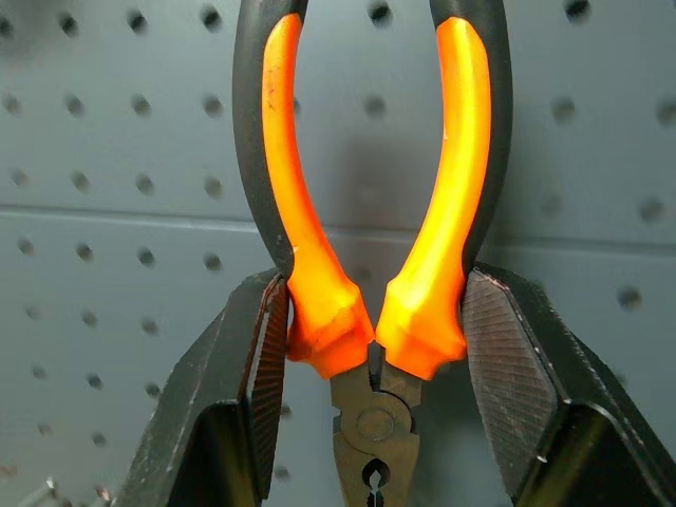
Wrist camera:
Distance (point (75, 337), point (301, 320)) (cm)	11.0
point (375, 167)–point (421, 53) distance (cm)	3.2
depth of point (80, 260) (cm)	14.5
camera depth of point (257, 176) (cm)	7.8
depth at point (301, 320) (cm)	8.7
